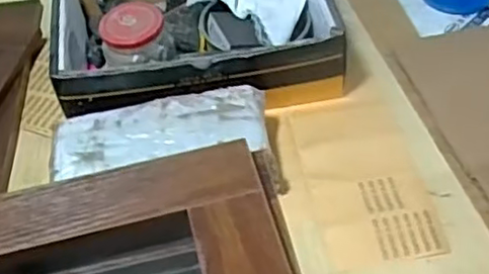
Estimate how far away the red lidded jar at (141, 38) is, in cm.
69.1
